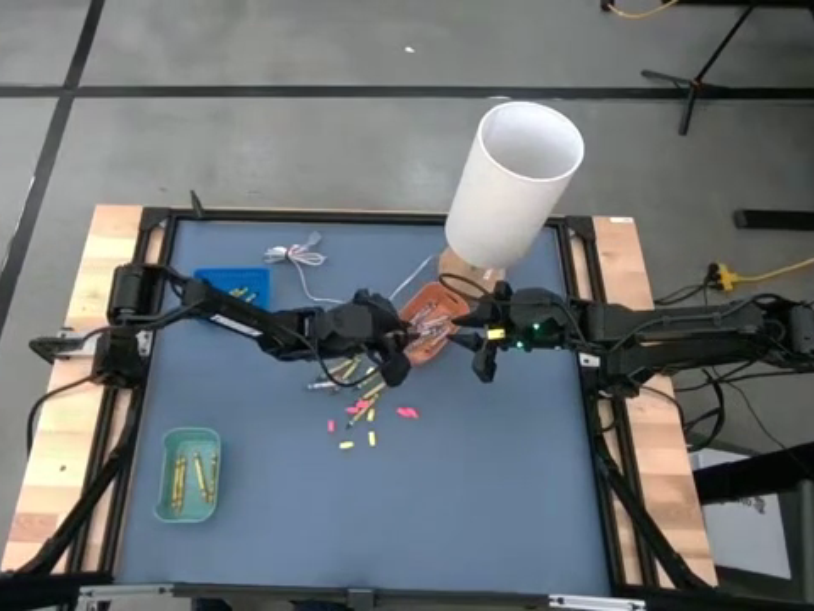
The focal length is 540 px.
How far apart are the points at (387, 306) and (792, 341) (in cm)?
55.9
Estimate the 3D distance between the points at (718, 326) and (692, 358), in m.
0.118
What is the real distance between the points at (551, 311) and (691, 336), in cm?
19.1
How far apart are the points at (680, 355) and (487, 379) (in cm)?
29.9
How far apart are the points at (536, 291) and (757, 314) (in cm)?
27.8
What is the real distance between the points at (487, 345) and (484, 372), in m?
0.054
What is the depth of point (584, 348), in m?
0.805
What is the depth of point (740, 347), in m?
0.775
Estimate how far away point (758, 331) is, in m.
0.701
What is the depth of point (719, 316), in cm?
72.9
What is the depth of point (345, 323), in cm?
81.8
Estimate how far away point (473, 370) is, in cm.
87.9
